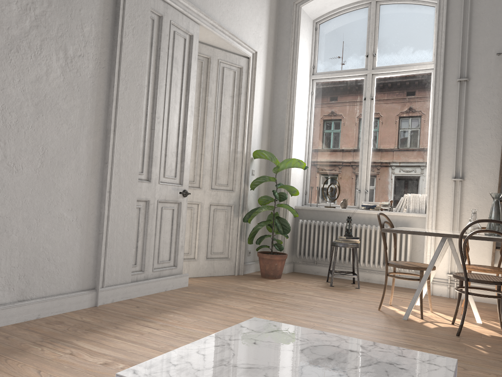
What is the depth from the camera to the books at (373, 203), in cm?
582.1
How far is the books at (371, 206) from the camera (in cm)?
582.2
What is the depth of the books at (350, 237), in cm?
539.4
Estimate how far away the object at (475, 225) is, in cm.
384.4
